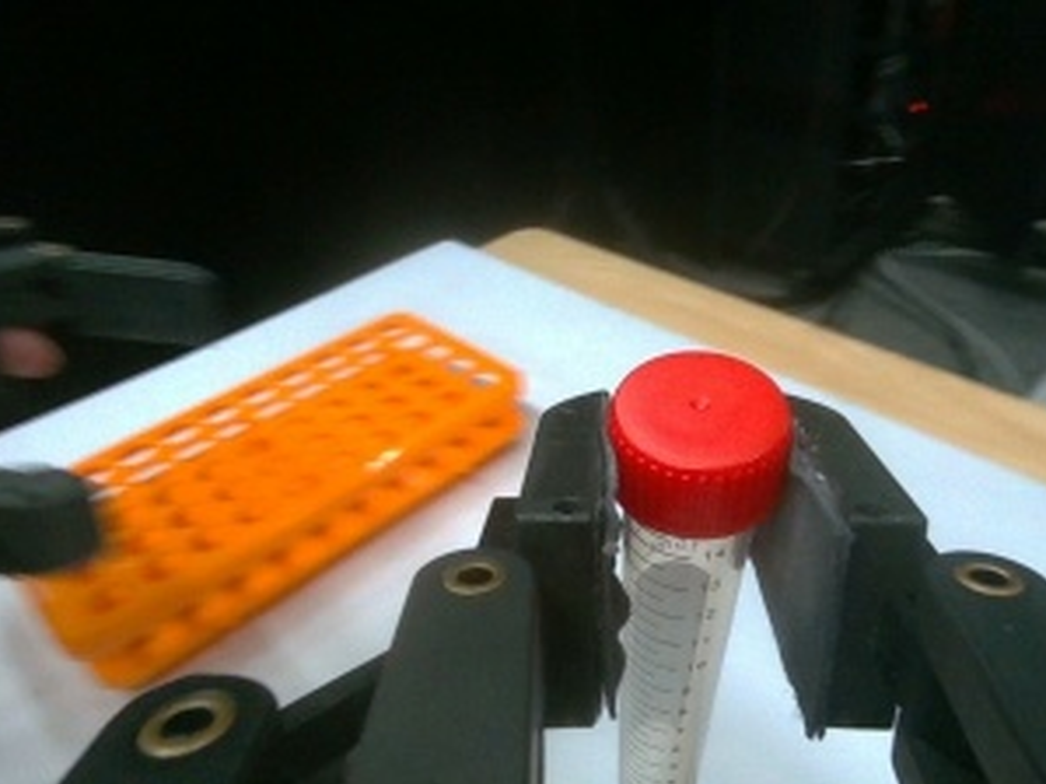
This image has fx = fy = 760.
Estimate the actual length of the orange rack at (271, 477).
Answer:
237 millimetres
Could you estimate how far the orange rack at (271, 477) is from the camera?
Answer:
368 millimetres
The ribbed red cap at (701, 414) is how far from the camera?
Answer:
86 millimetres
